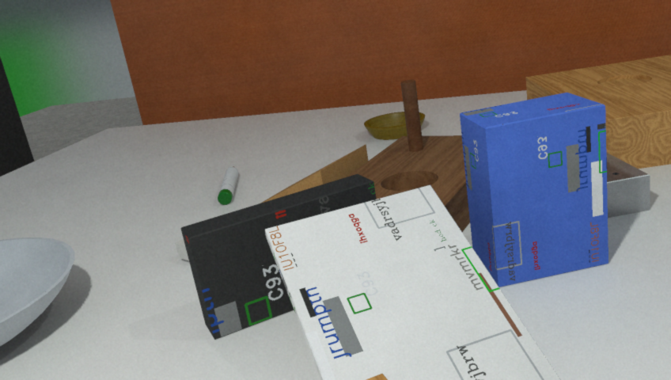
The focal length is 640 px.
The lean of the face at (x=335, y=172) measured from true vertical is 0°.
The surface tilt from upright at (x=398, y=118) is 28°.
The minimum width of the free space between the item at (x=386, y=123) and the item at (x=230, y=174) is 6.2 inches.
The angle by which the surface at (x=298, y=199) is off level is 1°.
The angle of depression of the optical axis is 19°.
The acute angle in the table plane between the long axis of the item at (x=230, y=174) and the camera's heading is 1°.
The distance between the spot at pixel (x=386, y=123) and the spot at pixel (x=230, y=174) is 8.6 inches.
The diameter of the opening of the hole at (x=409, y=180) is 1.7 inches.
